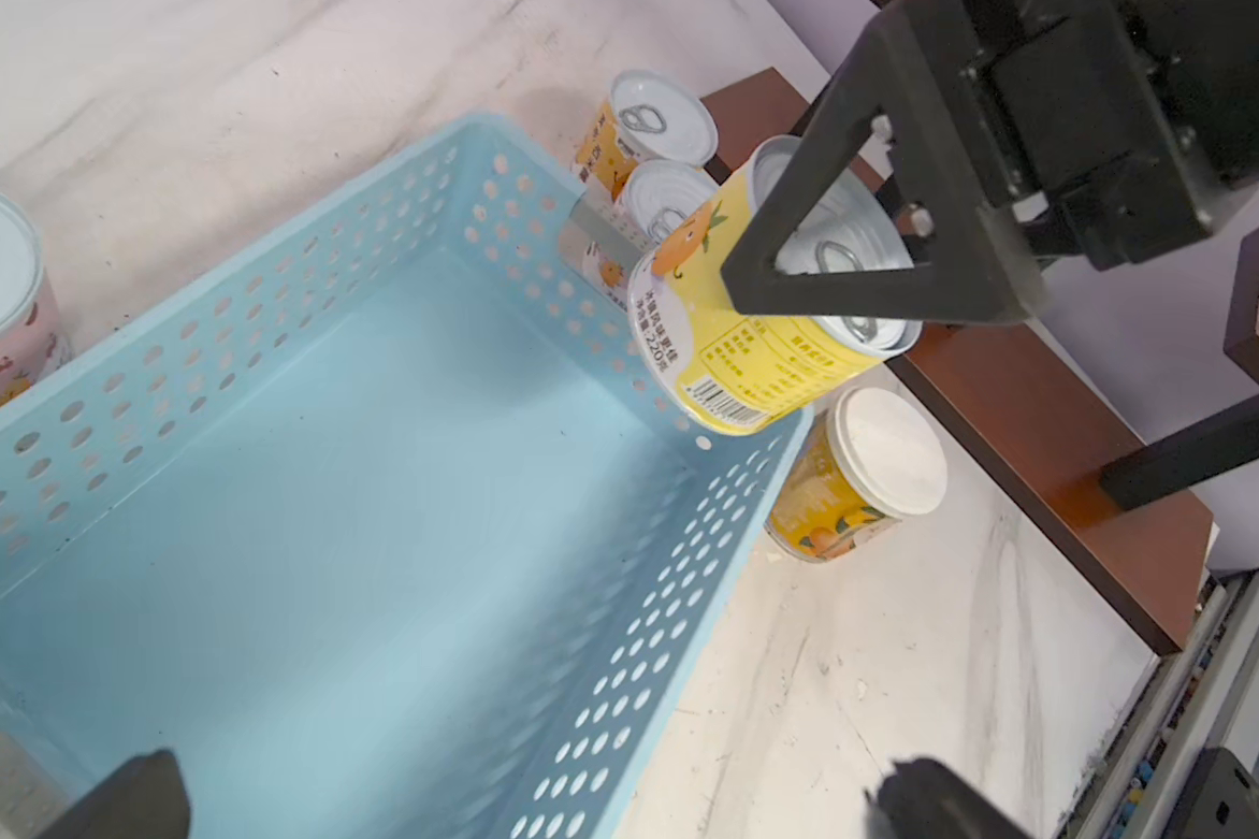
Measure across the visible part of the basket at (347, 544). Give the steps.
Real size ~ 21.0 cm
Opposite edges: (122, 330), (613, 829)
Size in the image = sqrt((613 - 122)**2 + (829 - 330)**2) = 700 px
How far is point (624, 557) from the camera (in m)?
0.35
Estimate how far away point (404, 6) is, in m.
0.50
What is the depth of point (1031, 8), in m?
0.14
